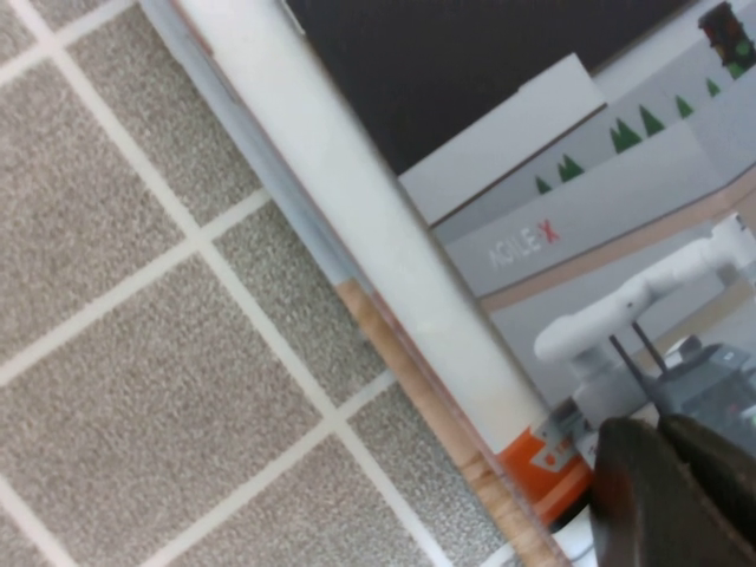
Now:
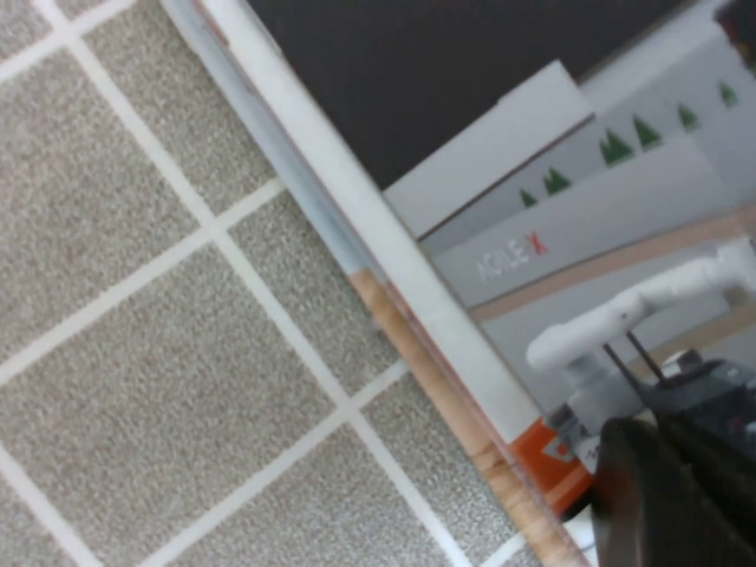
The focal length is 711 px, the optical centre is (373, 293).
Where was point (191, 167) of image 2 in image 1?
[176, 178]
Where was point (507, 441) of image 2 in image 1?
[495, 451]
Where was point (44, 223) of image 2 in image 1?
[28, 235]
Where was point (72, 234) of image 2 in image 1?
[56, 246]
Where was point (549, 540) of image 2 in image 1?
[538, 550]
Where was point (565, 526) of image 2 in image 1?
[554, 536]
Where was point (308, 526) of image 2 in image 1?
[295, 537]
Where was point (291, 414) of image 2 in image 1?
[277, 425]
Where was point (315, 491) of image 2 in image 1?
[302, 503]
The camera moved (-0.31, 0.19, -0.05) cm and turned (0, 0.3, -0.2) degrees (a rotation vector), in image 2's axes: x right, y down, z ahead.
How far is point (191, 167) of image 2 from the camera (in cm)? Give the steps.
In image 1: (176, 178)
Lens distortion: small
With the camera's turn undone = (176, 178) rotated by (0, -0.3, 0.2) degrees = (172, 177)
Disparity in x = 172 - 191 = -19 px
Pixels from centre = 172 - 373 = -201 px
Depth = (focal length * move right - pixels from centre * move ahead) / disparity = (711 * (-0.31) - (-201) * (-0.05)) / (-19) = (-220.41 - 10.05) / (-19) = -230.46 / (-19) = 12.1 cm
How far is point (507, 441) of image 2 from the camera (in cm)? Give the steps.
In image 1: (495, 451)
Lens distortion: small
With the camera's turn undone = (495, 451) rotated by (0, -0.3, 0.2) degrees = (491, 451)
Disparity in x = 491 - 507 = -16 px
Pixels from centre = 491 - 373 = 118 px
Depth = (focal length * move right - pixels from centre * move ahead) / disparity = (711 * (-0.31) - 118 * (-0.05)) / (-16) = (-220.41 - (-5.9)) / (-16) = -214.51 / (-16) = 13.4 cm
